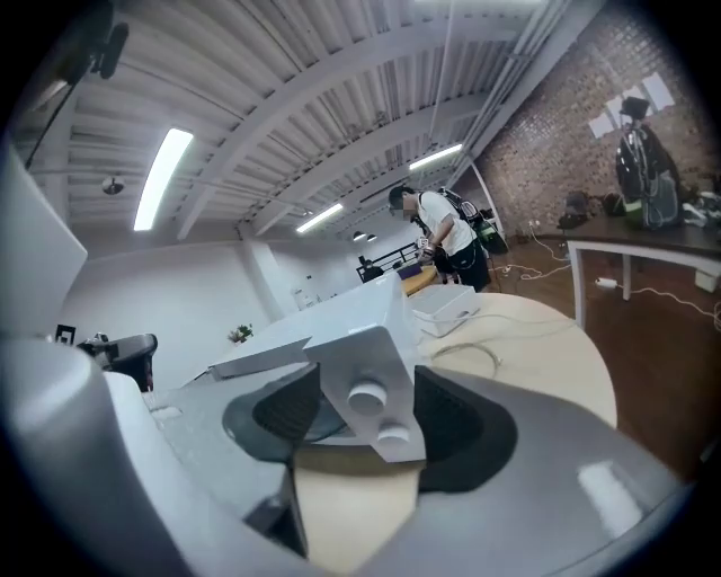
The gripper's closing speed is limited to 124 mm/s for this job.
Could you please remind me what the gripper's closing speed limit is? 124 mm/s
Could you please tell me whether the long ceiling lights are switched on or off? The long ceiling lights are switched on.
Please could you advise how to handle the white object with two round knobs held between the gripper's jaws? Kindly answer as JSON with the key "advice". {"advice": "Keep a steady, gentle grip on its flat sides, avoid pressing on the round knobs, and move it slowly so it doesn't slip."}
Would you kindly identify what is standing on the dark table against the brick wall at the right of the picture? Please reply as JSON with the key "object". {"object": "a black backpack"}
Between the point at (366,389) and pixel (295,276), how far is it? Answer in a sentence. The 3D distance between pixel (295,276) and the point at (366,389) comes to 4.33 metres.
